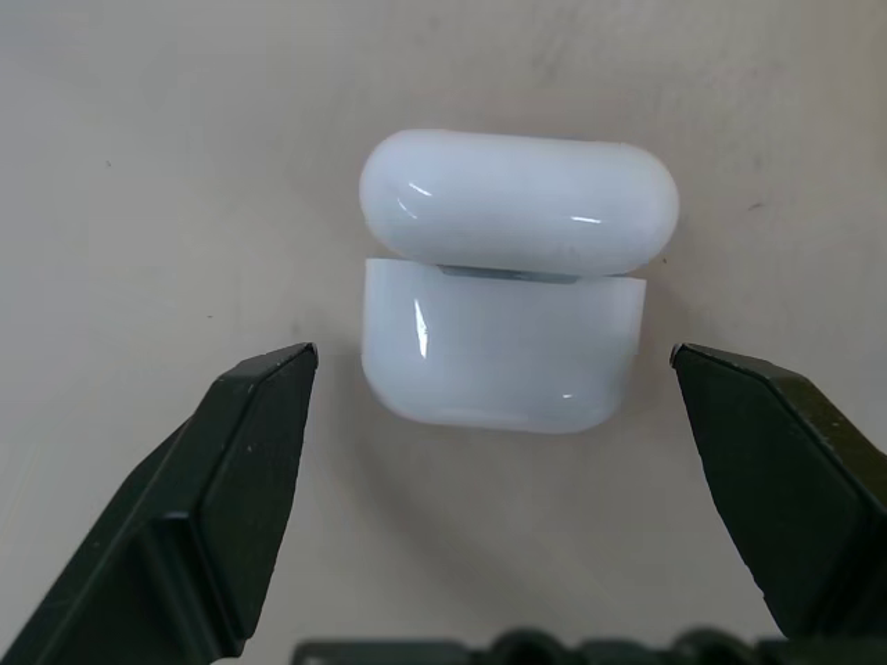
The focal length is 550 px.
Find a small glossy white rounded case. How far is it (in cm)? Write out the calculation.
Position in the image: (506, 331)
Opposite edges: (501, 427), (523, 137)
Size in the image = √((523 − 501)² + (427 − 137)²) = 291 px
True size ≈ 5.0 cm
Depth = focal length × true size / size in the image = 550 × 5.0 / 291 = 9.5 cm
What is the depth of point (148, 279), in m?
0.115
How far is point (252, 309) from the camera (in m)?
0.114
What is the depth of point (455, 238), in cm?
8.6
